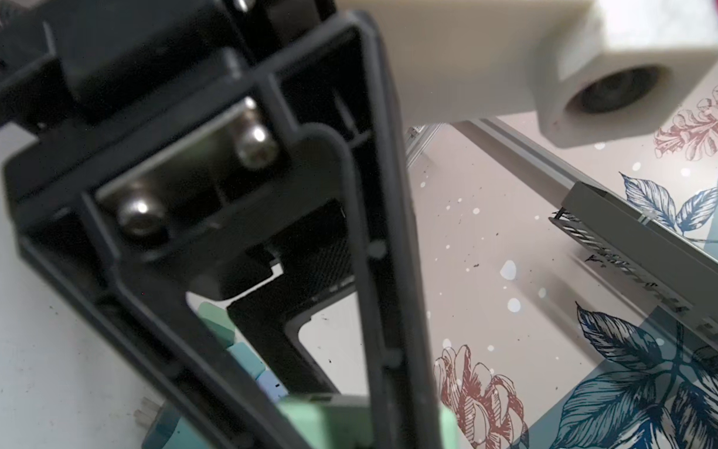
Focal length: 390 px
Q: Of point (x=36, y=91) and point (x=516, y=339), which one is farther from the camera? Tell me briefly.
A: Comparing point (x=516, y=339) with point (x=36, y=91), the object at greater depth is point (x=516, y=339).
Q: Find the depth of point (x=291, y=341). Tell me briefly.
A: Point (x=291, y=341) is at a depth of 0.121 metres.
Q: Is point (x=47, y=14) less than 0.046 metres out from the lens? (Y/N)
A: N.
Q: Quick one: point (x=530, y=85) or point (x=480, y=348), which is farther out from the camera? Tell me briefly.
A: Comparing how far point (x=480, y=348) and point (x=530, y=85) are from the camera, the farther is point (x=480, y=348).
Q: Check: point (x=47, y=37) nearer than 0.05 metres to camera? (Y/N)
A: N.
